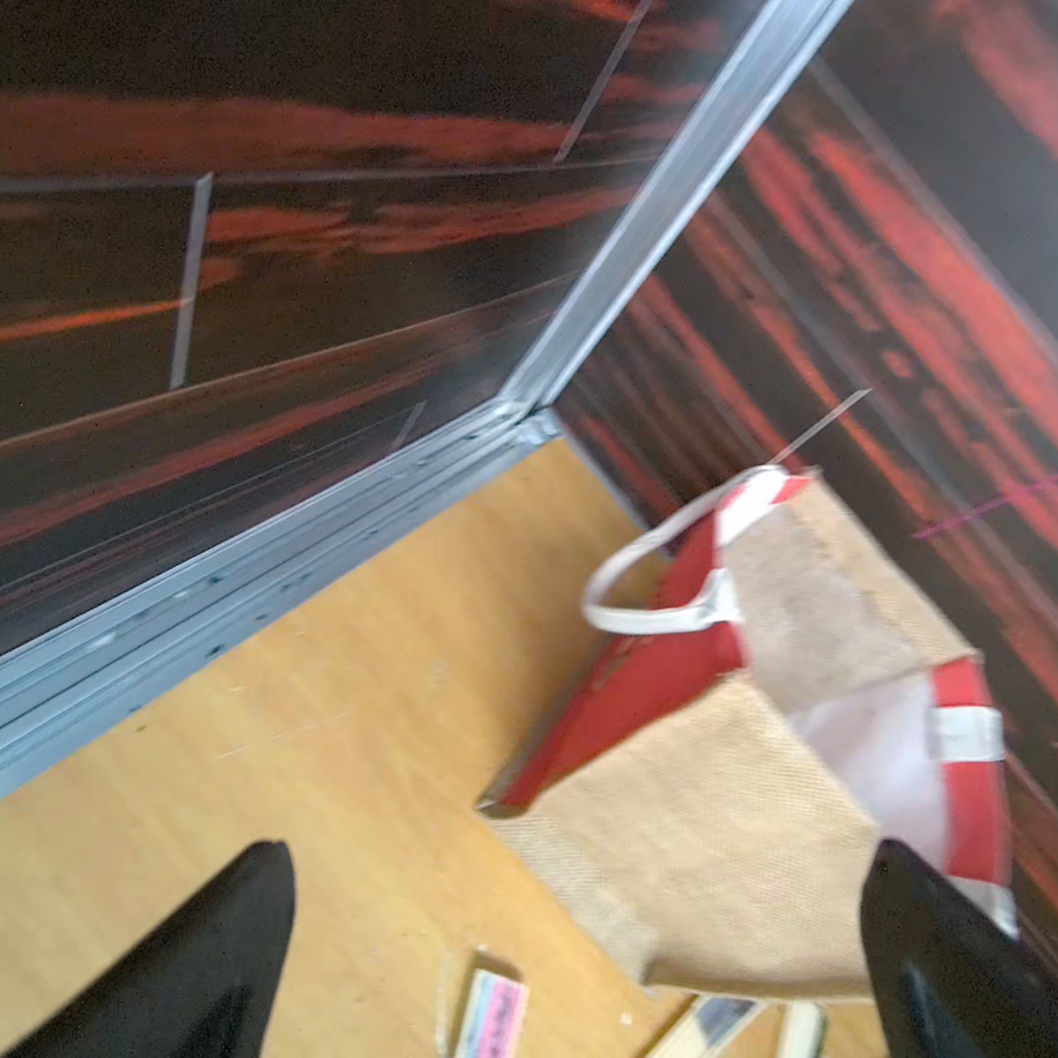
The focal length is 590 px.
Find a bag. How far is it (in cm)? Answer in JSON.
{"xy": [776, 725], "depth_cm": 27.8}
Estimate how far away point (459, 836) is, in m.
0.404
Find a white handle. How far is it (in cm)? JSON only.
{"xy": [711, 607], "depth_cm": 31.7}
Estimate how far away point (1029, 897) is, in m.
0.621
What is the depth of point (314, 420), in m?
0.406
